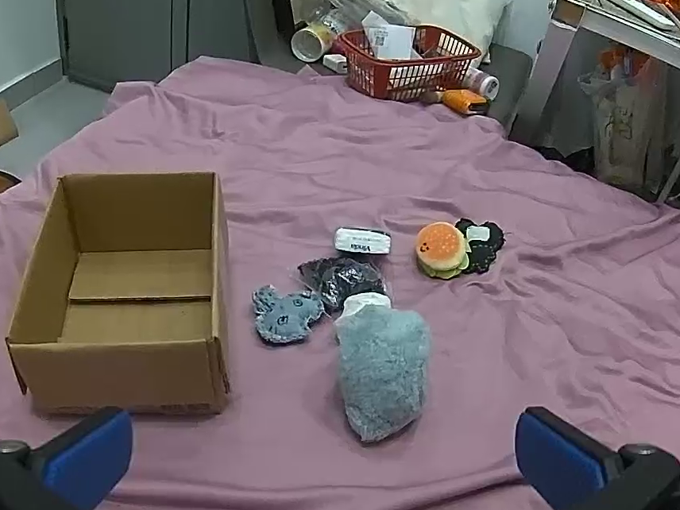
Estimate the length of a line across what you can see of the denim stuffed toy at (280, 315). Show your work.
Actual size ≈ 5.8 cm
Edges: (256, 315), (322, 315)
Size in the image = 322 - 256 = 66 px
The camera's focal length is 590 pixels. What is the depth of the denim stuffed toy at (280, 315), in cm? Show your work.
Distance from the camera = focal length × actual size / size in the image = 590 × 5.8 / 66 = 51.8 cm
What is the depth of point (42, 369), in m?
0.380
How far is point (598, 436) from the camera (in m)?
0.446
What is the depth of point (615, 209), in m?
0.696
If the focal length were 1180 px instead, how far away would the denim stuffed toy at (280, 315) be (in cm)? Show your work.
Distance from the camera = focal length × actual size / size in the image = 1180 × 5.8 / 66 = 103.7 cm
